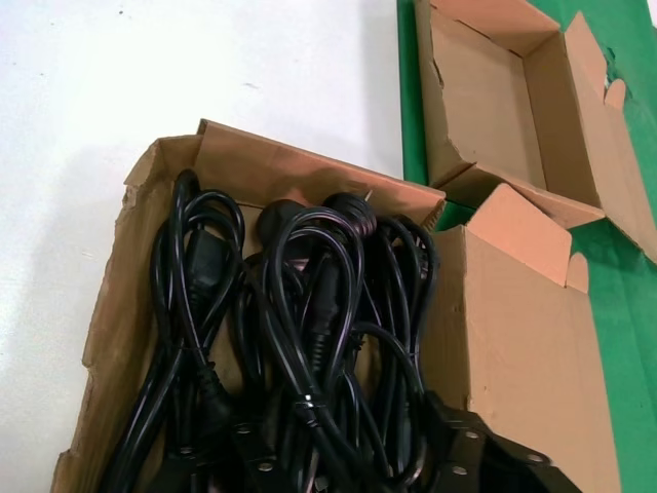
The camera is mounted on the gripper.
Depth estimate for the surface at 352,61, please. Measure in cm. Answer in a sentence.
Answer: Relative to the camera, the surface at 352,61 sits at a depth of 36.7 centimetres.
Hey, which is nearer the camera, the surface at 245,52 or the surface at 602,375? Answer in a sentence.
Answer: In this photo, of the surface at 245,52 and the surface at 602,375, the one closer to the camera is the surface at 245,52.
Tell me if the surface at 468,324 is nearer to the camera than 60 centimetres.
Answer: Yes.
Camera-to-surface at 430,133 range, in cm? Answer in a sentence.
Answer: The image puts the surface at 430,133 at a depth of 35.1 centimetres.
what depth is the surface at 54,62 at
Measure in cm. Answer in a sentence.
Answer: From where the picture was taken, the surface at 54,62 is about 24.3 centimetres away.
